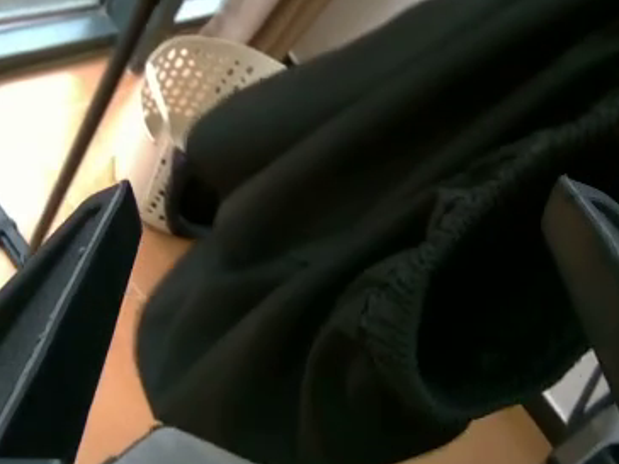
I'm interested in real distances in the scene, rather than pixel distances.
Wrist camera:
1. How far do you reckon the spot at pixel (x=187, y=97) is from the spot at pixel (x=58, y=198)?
0.57 metres.
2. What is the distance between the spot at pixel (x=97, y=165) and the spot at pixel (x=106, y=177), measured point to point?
0.04 metres.
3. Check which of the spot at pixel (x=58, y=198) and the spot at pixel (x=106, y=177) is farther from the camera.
The spot at pixel (x=106, y=177).
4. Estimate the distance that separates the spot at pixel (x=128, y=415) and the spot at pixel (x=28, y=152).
0.62 metres.
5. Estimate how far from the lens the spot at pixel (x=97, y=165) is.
1.29 metres.
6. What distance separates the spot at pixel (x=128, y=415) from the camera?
1.04 metres.
